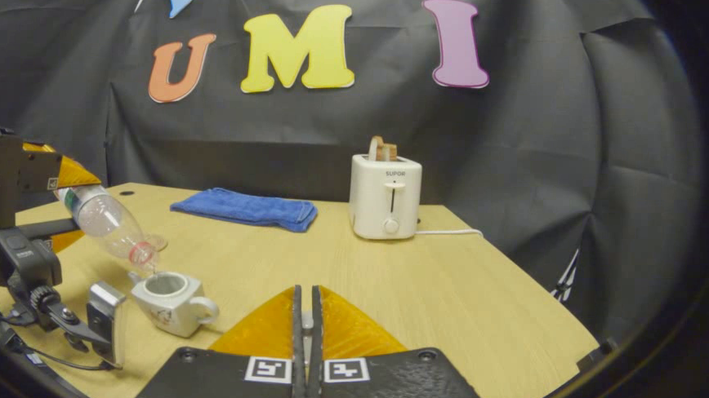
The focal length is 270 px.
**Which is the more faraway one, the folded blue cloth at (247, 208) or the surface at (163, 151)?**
The surface at (163, 151).

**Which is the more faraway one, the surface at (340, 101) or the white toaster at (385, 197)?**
The surface at (340, 101).

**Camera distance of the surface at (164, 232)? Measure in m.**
0.417 metres.

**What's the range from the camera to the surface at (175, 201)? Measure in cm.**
62.6 centimetres.

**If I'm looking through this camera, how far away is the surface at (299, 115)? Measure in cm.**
68.6 centimetres.

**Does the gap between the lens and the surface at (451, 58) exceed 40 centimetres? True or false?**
True.

